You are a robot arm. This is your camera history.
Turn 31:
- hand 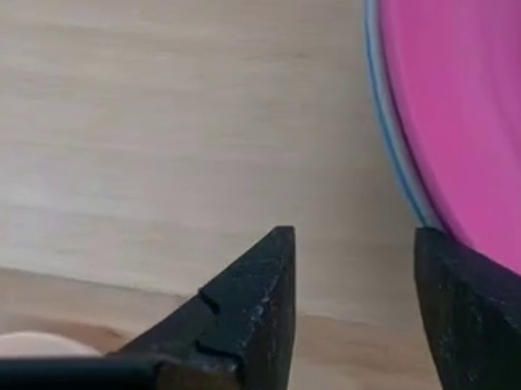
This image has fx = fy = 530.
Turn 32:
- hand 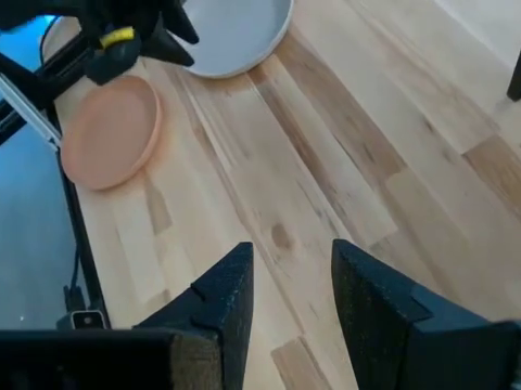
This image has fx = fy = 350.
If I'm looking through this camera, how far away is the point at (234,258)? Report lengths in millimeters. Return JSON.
{"value_mm": 90}
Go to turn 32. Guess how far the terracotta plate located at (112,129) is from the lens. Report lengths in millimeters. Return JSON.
{"value_mm": 547}
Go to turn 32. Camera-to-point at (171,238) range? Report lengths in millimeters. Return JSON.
{"value_mm": 448}
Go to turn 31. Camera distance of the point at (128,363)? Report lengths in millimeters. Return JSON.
{"value_mm": 38}
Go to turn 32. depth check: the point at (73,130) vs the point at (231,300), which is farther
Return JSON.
{"value": "point at (73,130)"}
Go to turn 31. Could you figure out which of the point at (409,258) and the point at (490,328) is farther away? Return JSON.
{"value": "point at (409,258)"}
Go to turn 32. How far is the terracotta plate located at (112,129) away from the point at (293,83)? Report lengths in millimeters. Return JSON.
{"value_mm": 294}
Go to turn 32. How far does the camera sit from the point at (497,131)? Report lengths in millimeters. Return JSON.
{"value_mm": 338}
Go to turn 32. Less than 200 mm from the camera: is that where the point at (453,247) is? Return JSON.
{"value": false}
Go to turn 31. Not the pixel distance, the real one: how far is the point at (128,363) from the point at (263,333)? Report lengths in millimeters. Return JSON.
{"value_mm": 33}
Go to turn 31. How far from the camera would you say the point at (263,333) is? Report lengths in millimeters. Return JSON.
{"value_mm": 69}
